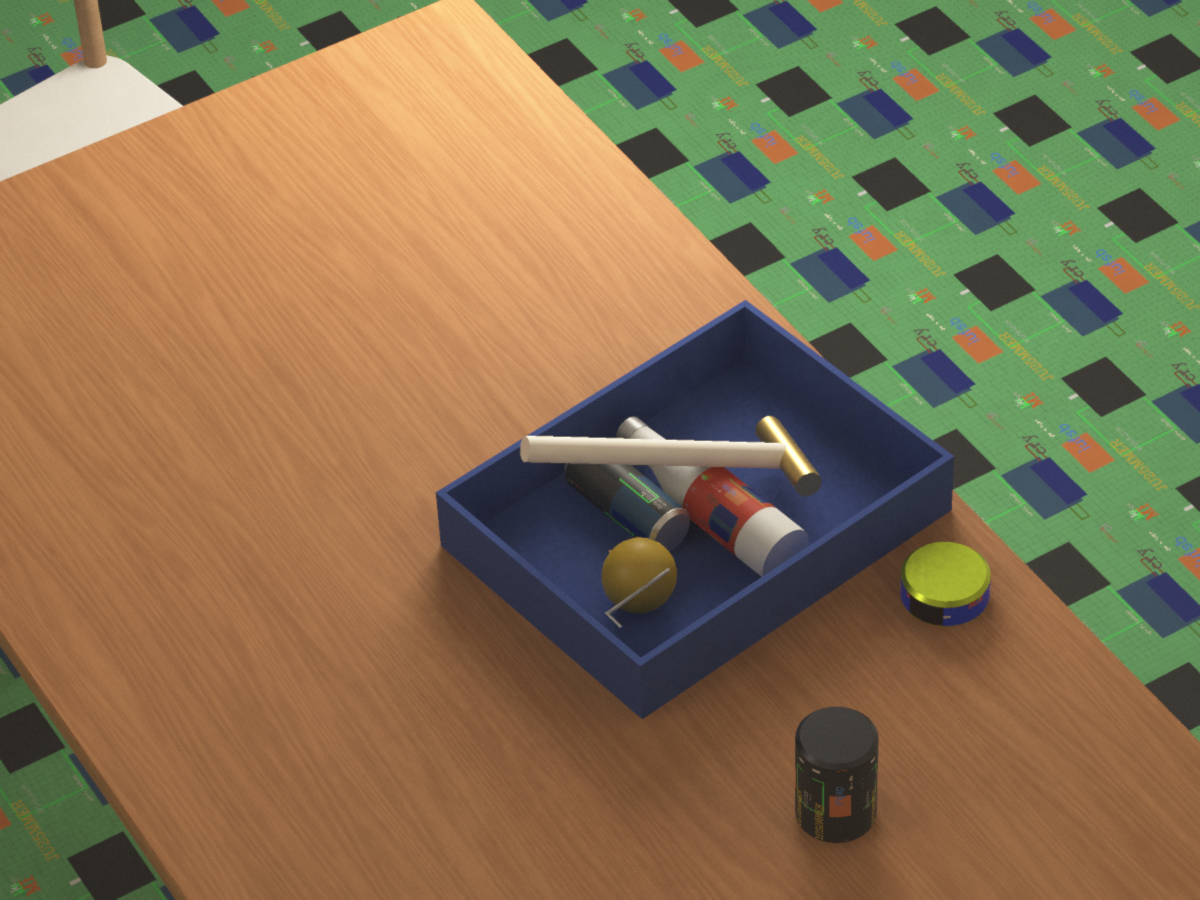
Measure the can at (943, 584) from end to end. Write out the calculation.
Real span ≈ 8.4 cm
Endpoints: (900, 584), (989, 584)
Apparent span = 989 − 900 = 89 px
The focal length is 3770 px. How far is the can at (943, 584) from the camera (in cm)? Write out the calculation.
Depth = focal length × real span ÷ apparent span = 3770 × 8.4 ÷ 89 = 355.8 cm
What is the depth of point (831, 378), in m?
3.724
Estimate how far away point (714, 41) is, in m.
5.323
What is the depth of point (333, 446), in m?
3.775
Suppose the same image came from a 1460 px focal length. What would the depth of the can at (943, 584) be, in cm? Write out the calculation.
Depth = focal length × real span ÷ apparent span = 1460 × 8.4 ÷ 89 = 137.8 cm
